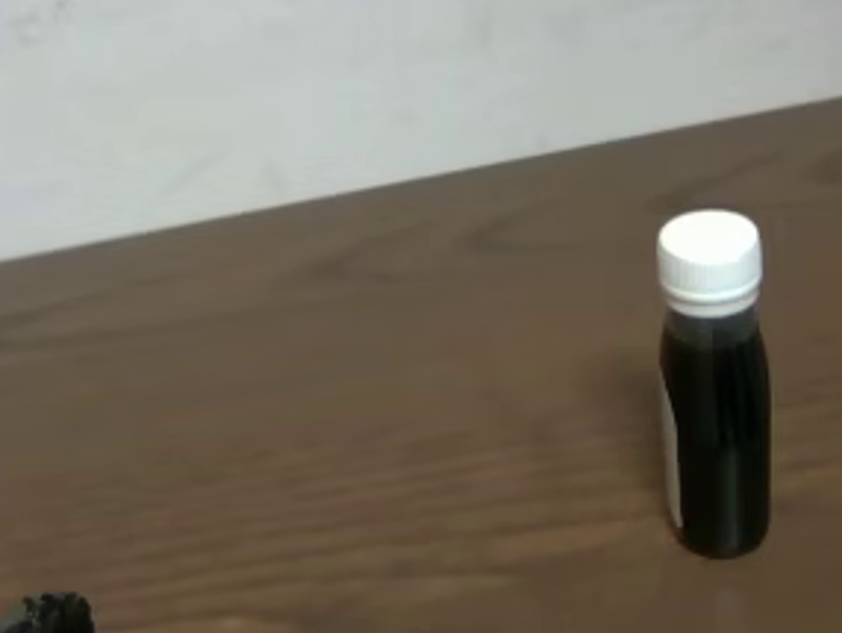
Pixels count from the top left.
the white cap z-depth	11 in
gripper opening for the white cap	1 in
